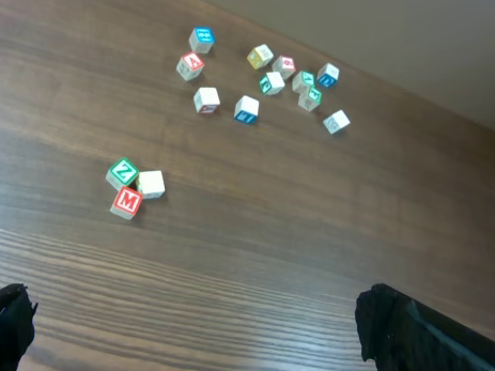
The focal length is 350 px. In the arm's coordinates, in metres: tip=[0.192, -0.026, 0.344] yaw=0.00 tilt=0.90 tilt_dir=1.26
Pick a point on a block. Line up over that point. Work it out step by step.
Block: at (129, 198)
Spot straight below the gripper: (88, 314)
Offset right in the image ≈ 0.032 m
Offset up in the image ≈ 0.137 m
Image right, in the arm's axes = (cos(yaw), sin(yaw)) = (cos(0.00), sin(0.00)) = (1.000, 0.000)
Image up, in the arm's axes = (-sin(yaw), cos(yaw)) = (0.000, 1.000)
Move = offset right × image right + offset up × image up = 0.032 × (1.000, 0.000) + 0.137 × (0.000, 1.000) = (0.032, 0.137) m
Target = tip + move = (0.192, -0.026) + (0.032, 0.137) = (0.224, 0.111) m
Distance to move = √(0.032² + 0.137²) = 0.141 m
Lined up already (within 0.02 m)? 0.141 ≥ 0.02, so no
